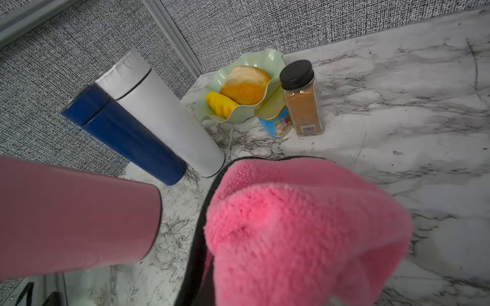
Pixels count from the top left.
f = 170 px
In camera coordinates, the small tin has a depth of 11 in.
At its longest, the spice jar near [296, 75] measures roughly 4 in.
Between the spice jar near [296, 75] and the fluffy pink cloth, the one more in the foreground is the fluffy pink cloth.
